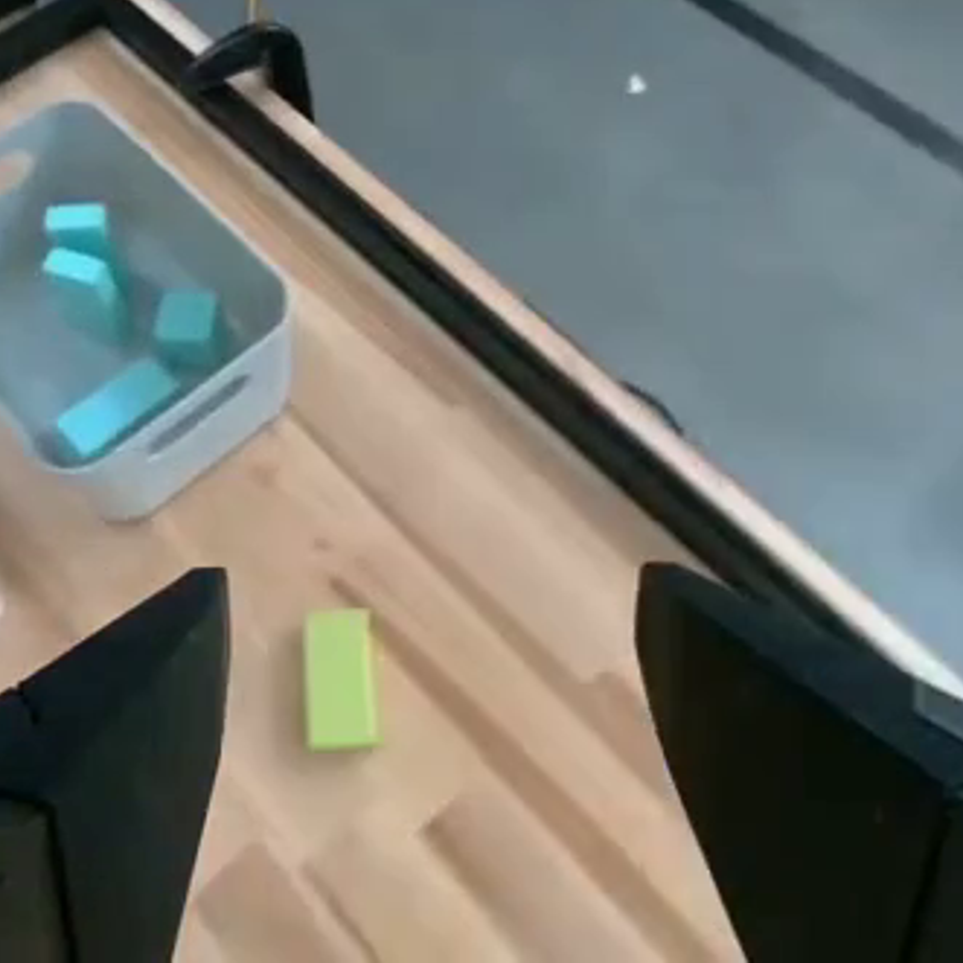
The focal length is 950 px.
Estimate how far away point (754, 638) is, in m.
0.084
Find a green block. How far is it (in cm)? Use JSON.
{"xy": [338, 679], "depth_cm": 42.4}
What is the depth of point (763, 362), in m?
1.493
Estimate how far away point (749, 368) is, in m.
1.491
